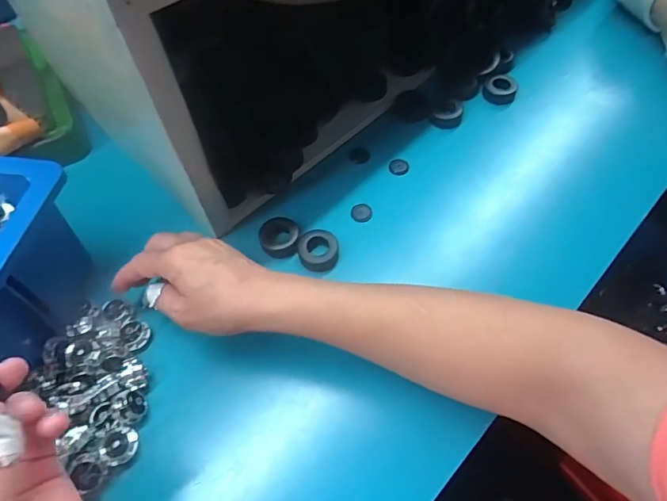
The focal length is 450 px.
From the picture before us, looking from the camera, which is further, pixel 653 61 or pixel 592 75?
pixel 592 75

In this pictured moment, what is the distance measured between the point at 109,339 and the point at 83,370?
29 mm

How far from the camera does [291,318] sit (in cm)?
31.4

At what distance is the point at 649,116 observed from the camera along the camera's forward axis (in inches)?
24.55

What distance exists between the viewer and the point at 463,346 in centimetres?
28.7

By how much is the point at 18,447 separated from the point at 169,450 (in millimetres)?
158

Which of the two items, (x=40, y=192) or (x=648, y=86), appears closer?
(x=40, y=192)

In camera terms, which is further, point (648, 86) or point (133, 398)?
point (648, 86)

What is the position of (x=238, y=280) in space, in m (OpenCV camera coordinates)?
(-0.067, 0.021, 0.320)

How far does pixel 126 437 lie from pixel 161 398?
0.04m

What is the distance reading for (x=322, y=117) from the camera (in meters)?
0.51

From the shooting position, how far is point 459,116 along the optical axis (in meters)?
0.53

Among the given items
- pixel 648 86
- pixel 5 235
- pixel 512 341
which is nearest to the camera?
pixel 512 341

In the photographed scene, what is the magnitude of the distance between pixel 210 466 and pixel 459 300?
23.3 centimetres

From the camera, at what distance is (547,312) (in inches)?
11.09

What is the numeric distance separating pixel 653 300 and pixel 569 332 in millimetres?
500

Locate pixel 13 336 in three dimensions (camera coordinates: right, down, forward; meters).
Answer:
(-0.228, 0.061, 0.323)

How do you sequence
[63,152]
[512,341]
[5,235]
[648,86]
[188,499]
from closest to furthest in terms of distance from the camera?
1. [512,341]
2. [5,235]
3. [188,499]
4. [63,152]
5. [648,86]

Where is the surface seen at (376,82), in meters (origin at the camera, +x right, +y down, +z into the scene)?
(0.051, -0.199, 0.538)

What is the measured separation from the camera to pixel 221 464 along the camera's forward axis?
35.5cm

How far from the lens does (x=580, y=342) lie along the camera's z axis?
26.6 cm

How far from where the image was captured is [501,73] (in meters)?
0.56

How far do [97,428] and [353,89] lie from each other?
0.42 meters
